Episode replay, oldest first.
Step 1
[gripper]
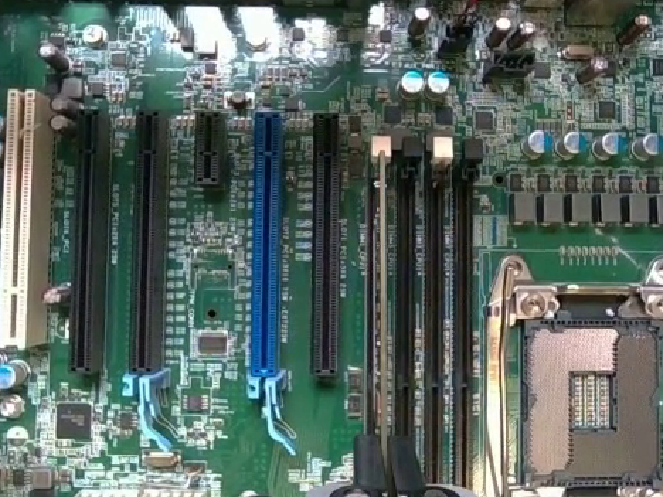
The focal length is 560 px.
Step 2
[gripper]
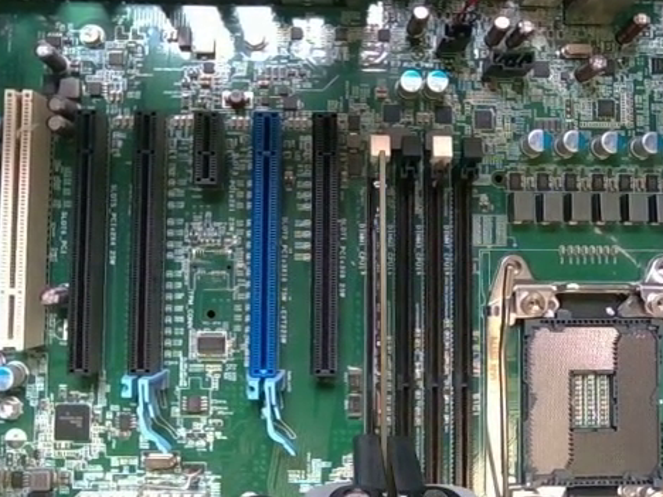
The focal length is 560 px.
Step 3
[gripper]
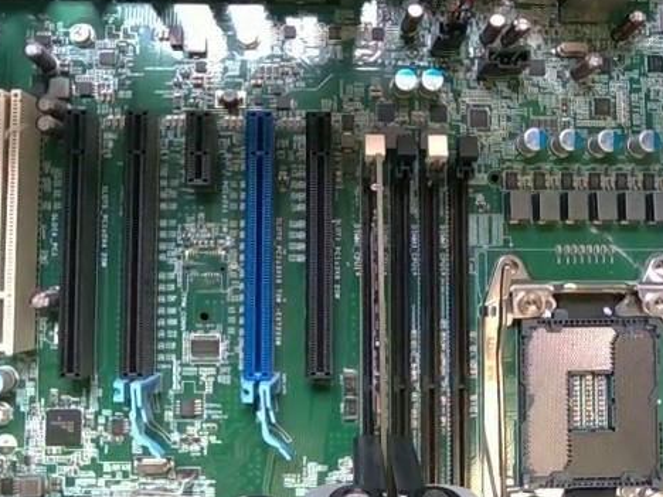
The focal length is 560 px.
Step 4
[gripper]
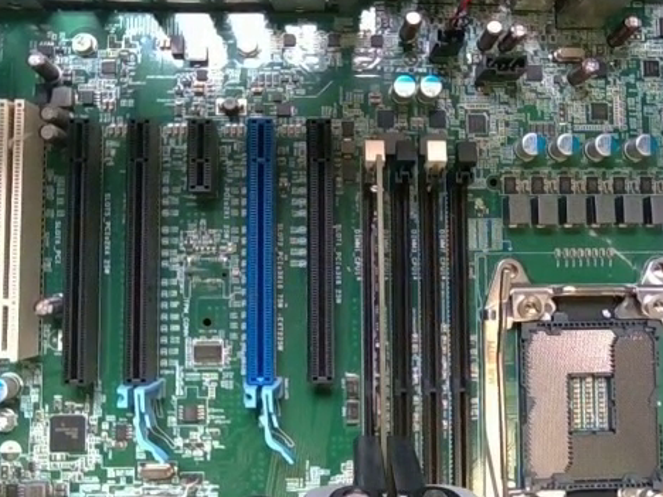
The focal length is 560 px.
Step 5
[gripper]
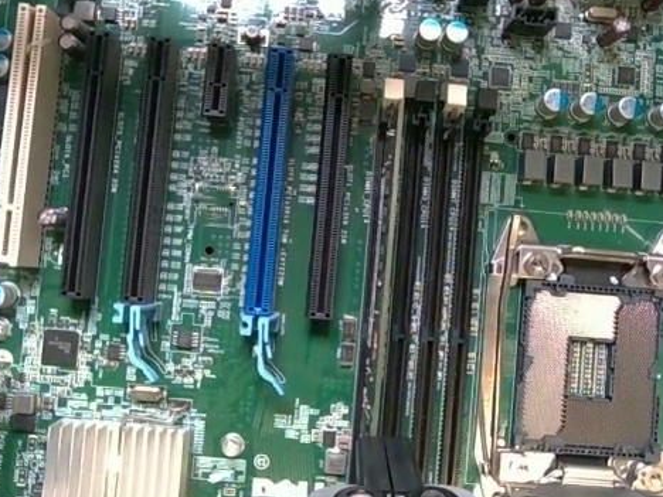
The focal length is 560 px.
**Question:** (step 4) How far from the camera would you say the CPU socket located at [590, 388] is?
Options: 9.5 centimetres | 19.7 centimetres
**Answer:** 19.7 centimetres

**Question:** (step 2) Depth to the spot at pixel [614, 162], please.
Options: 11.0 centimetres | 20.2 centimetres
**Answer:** 20.2 centimetres

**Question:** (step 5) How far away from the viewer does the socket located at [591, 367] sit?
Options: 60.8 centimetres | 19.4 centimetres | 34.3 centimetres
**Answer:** 19.4 centimetres

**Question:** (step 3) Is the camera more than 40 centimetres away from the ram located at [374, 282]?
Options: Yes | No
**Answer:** No

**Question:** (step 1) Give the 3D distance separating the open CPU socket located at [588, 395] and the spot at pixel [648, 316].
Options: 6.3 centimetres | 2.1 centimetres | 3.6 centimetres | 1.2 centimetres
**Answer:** 3.6 centimetres

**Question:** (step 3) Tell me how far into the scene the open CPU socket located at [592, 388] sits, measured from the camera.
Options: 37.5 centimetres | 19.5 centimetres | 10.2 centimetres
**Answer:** 19.5 centimetres

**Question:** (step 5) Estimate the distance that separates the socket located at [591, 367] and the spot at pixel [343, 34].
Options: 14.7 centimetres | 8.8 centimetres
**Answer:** 14.7 centimetres

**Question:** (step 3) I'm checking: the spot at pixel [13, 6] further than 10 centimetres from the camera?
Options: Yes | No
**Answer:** Yes

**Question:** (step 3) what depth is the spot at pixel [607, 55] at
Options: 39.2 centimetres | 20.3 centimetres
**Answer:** 20.3 centimetres

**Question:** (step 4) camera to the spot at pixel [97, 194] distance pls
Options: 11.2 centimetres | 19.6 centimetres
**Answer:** 19.6 centimetres

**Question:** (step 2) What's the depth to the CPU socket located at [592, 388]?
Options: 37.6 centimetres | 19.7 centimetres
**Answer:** 19.7 centimetres

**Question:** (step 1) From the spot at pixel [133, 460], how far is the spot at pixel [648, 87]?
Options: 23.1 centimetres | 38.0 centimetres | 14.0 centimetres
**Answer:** 23.1 centimetres

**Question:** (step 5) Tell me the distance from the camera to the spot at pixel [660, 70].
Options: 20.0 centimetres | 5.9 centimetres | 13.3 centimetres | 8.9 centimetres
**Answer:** 20.0 centimetres

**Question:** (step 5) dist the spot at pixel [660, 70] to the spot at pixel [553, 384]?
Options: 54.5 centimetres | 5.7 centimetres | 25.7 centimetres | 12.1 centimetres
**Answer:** 12.1 centimetres

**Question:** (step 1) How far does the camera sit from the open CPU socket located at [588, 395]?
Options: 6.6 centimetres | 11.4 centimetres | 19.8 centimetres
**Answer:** 19.8 centimetres

